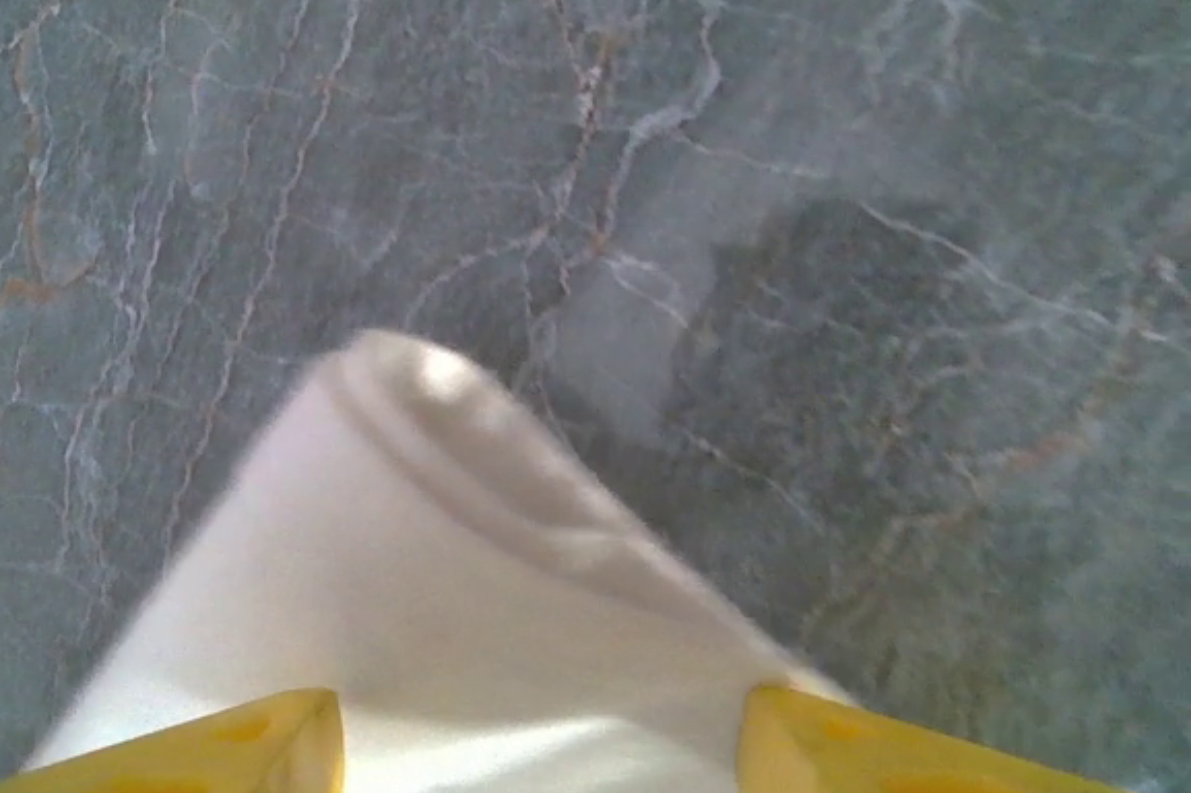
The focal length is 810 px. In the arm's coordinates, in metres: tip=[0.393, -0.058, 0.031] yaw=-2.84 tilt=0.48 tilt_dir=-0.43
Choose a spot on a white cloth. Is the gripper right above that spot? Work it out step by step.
White cloth: pixel (409, 552)
Going straight down, the gripper lands at: (579, 676)
Gap right in the image ≈ -0.024 m
Gap up in the image ≈ 0.015 m
Image right, in the arm's axes = (cos(yaw), sin(yaw)) = (cos(-2.84), sin(-2.84)) = (-0.955, -0.297)
Image up, in the arm's axes = (-sin(yaw), cos(yaw)) = (0.297, -0.955)
Move = gap right × image right + gap up × image up = -0.024 × (-0.955, -0.297) + 0.015 × (0.297, -0.955) = (0.027, -0.007) m
New position = tip + move = (0.393, -0.058) + (0.027, -0.007) = (0.420, -0.065) m
Length of the move = √(0.027² + (-0.007)²) = 0.028 m
Lined up (within 0.02 m)? 0.028 ≥ 0.02, so no
